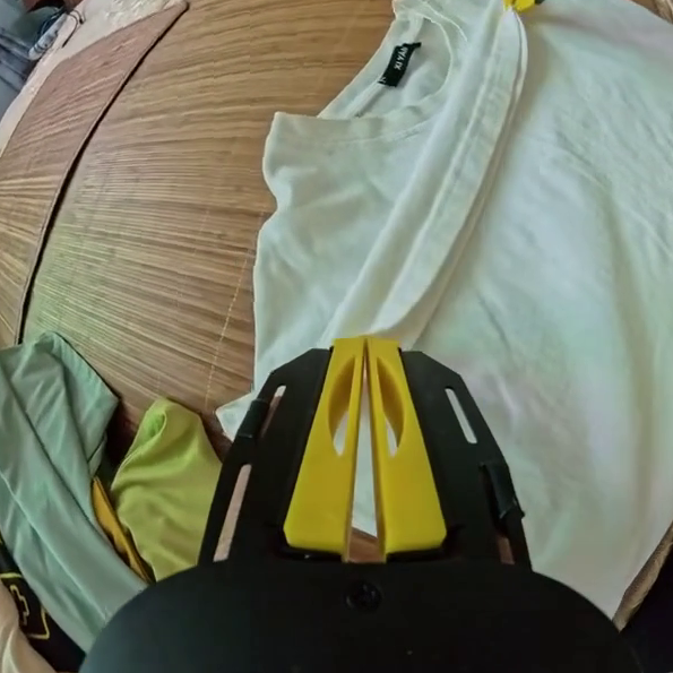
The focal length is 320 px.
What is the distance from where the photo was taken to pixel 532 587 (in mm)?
41

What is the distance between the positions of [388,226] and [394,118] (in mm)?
123

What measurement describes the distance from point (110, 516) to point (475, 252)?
0.434 m

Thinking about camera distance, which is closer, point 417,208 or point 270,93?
point 417,208

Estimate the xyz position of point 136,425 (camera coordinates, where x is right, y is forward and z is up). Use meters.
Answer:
(-0.249, 0.343, -0.106)

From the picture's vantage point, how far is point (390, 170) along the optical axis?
0.883ft

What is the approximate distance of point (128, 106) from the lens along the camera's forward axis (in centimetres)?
41.6

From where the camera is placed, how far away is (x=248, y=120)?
0.337m

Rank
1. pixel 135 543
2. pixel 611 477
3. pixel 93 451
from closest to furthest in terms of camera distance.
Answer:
pixel 611 477
pixel 135 543
pixel 93 451

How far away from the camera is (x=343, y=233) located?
27.2 centimetres

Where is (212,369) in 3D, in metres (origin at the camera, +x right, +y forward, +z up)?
(-0.129, 0.316, -0.033)

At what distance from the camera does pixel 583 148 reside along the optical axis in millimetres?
222

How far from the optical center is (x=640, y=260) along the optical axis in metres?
0.202

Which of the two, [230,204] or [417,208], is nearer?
[417,208]

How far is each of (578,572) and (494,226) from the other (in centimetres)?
32.1

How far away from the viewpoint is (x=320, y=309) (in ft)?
0.895

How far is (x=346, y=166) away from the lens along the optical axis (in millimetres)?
274

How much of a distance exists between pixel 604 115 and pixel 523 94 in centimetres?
9.6

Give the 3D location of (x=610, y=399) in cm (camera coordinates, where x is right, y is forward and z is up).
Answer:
(22.8, 20.1, -5.2)

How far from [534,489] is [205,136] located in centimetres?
52.8

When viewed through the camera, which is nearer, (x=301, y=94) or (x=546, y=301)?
(x=546, y=301)

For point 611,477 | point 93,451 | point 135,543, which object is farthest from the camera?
point 93,451

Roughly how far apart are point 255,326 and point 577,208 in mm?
324
